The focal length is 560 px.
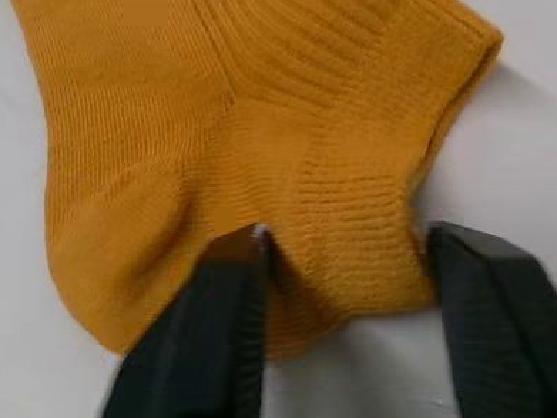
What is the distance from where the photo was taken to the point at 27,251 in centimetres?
11.7

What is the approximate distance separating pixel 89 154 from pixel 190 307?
0.064 m

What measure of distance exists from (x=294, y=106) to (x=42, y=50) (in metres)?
0.069

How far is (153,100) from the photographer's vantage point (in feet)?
0.406

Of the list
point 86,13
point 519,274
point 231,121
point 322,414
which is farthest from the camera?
point 86,13

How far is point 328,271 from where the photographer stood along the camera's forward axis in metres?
0.096

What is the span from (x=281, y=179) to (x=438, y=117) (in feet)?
0.105

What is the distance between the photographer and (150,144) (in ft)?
0.390

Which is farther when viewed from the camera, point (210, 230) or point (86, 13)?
point (86, 13)

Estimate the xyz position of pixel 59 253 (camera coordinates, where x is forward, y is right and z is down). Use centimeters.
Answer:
(11.2, -4.3, 0.9)

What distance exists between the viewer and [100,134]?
0.405 ft

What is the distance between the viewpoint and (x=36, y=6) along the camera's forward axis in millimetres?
145

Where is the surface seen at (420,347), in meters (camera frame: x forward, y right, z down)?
(0.094, 0.024, 0.023)

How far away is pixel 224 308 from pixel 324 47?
0.065 meters

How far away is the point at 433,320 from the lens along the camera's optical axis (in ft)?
0.314

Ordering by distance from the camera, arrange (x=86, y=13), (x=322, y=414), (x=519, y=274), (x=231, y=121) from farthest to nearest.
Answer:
(x=86, y=13)
(x=231, y=121)
(x=322, y=414)
(x=519, y=274)

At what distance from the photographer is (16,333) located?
11.2 centimetres

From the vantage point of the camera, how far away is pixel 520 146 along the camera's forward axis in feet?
0.332

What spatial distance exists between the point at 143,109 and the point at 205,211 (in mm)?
30

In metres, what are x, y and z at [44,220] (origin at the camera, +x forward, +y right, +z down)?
(0.119, -0.049, 0.002)

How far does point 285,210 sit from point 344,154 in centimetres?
1.5

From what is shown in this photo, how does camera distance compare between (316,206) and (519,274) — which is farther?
(316,206)

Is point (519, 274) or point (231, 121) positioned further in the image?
point (231, 121)
